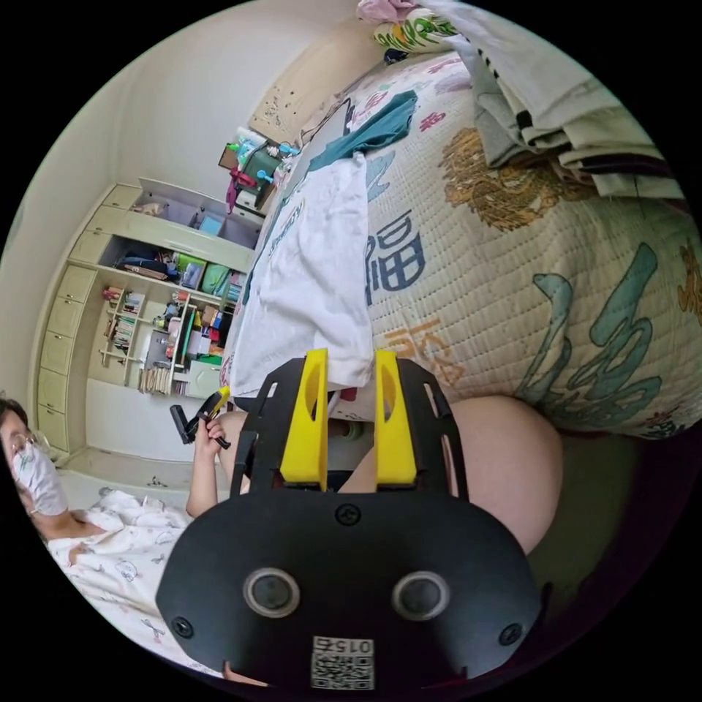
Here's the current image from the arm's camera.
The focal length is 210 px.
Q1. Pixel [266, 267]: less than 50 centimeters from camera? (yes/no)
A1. No.

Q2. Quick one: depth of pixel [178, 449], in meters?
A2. 2.22 meters.

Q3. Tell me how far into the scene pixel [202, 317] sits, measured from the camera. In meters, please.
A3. 2.63 meters.

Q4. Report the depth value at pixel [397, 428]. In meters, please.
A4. 0.07 meters.

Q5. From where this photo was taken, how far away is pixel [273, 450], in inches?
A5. 3 inches.

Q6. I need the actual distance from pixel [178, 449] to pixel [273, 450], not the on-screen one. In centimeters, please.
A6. 352 centimeters.

